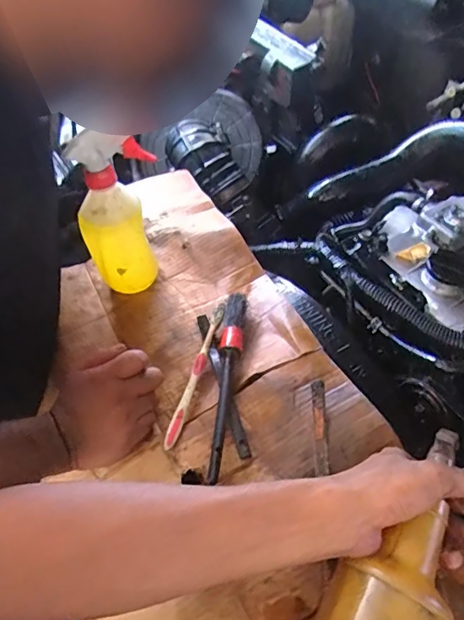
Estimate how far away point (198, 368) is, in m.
0.52
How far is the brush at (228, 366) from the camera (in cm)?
50.9
